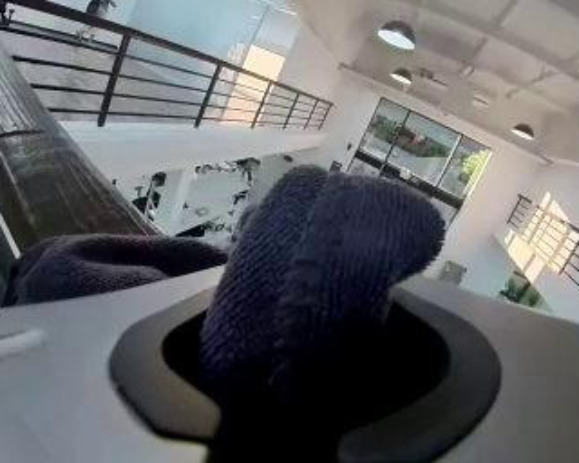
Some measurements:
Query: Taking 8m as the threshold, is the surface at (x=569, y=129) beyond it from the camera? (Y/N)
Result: N
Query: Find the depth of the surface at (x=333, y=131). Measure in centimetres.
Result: 719.7
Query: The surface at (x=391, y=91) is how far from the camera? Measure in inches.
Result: 235.9
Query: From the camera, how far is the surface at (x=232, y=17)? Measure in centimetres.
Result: 433.1
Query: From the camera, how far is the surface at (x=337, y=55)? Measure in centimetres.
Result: 526.6
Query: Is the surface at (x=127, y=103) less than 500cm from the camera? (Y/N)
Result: Y
